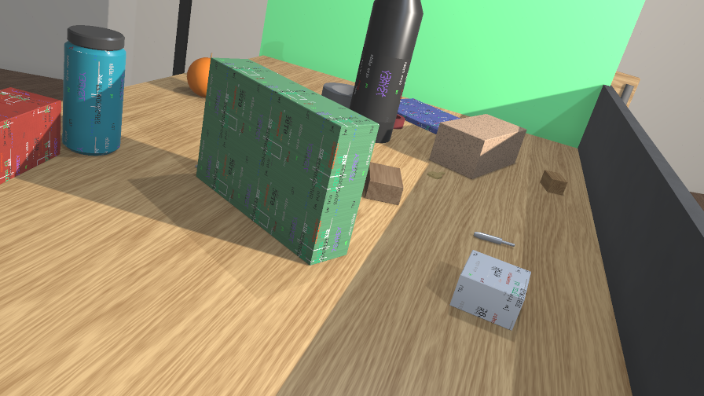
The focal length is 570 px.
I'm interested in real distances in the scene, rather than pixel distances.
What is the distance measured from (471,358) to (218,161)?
1.232 ft

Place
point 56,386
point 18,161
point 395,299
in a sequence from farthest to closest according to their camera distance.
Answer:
point 18,161
point 395,299
point 56,386

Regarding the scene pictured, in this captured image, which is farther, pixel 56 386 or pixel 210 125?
pixel 210 125

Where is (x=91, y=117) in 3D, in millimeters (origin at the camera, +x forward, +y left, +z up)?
(700, 318, 98)

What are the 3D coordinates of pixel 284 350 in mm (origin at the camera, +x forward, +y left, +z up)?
(473, 56, -126)

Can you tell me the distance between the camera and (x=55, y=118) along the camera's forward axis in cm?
67.9

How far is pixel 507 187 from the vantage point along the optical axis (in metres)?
0.979

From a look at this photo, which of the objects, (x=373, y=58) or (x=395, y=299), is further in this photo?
(x=373, y=58)

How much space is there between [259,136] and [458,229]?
304 mm

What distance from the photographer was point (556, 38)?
1.287m

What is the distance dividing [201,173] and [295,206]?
0.601 ft

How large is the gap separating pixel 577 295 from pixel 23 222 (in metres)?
0.606

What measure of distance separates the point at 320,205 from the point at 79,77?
0.342 metres

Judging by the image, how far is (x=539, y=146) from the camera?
50.56 inches

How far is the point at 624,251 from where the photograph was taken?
2.298 feet

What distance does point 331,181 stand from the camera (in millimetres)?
566

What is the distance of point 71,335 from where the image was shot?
1.428ft

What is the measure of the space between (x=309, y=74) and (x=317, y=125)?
899 millimetres

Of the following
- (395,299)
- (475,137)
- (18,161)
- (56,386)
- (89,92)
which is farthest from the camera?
(475,137)

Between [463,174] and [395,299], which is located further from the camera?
[463,174]

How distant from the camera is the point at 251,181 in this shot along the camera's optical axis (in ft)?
2.145

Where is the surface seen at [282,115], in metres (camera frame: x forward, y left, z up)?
(0.600, 0.073, 0.086)

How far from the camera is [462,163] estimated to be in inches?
38.54
